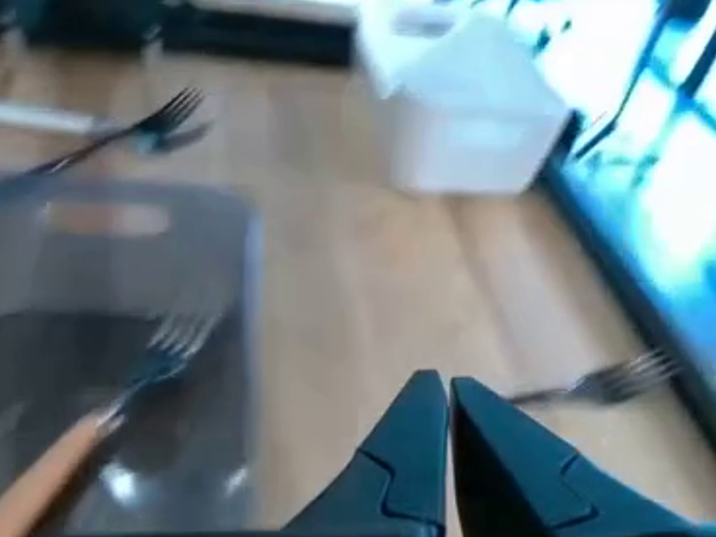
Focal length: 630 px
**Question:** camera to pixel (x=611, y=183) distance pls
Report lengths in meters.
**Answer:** 2.314 m.

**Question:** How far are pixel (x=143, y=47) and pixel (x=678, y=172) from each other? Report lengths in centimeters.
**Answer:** 242.8 cm.

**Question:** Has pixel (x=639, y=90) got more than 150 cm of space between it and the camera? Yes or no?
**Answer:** Yes.

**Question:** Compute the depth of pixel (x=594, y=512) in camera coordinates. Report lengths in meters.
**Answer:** 0.059 m.

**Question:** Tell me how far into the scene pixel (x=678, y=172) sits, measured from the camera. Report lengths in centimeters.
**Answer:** 248.1 cm.

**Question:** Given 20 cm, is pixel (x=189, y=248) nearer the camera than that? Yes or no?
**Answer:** No.

